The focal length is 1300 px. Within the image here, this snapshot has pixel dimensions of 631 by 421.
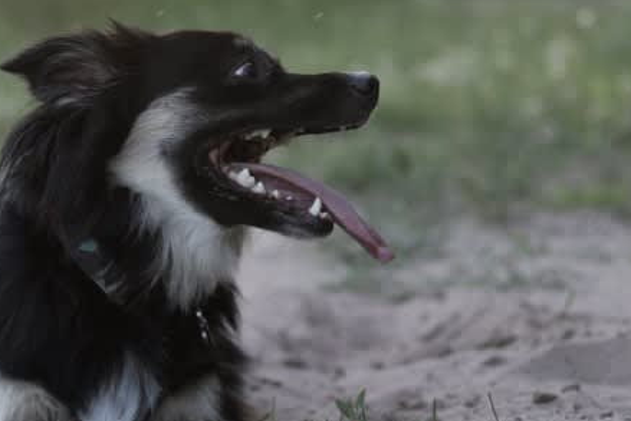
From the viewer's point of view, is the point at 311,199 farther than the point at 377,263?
No

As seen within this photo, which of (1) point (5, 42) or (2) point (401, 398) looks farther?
(1) point (5, 42)

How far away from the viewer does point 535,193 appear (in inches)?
271

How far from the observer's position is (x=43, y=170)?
10.7ft

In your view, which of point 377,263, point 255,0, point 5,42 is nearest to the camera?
point 377,263

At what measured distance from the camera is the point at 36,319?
126 inches

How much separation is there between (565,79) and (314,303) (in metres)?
4.01

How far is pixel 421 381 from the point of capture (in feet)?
13.6

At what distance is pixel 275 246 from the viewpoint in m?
6.44

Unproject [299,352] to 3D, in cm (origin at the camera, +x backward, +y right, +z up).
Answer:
(-487, -6, -53)

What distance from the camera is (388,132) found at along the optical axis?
8530 millimetres

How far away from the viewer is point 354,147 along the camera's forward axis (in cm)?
767

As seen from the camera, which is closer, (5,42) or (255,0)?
(5,42)

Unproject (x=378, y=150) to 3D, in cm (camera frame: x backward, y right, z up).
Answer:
(-754, 36, 35)

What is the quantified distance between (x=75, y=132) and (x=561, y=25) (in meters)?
8.99

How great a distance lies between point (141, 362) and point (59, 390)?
8.6 inches

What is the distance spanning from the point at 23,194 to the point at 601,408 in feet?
5.41

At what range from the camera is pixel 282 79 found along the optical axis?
3368 mm

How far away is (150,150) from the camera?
10.7ft

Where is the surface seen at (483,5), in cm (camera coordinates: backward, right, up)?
(-1405, 179, 220)

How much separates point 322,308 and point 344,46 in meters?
6.20

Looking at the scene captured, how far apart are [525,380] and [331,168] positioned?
3525 mm

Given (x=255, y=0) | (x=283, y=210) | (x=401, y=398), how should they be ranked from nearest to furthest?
1. (x=283, y=210)
2. (x=401, y=398)
3. (x=255, y=0)
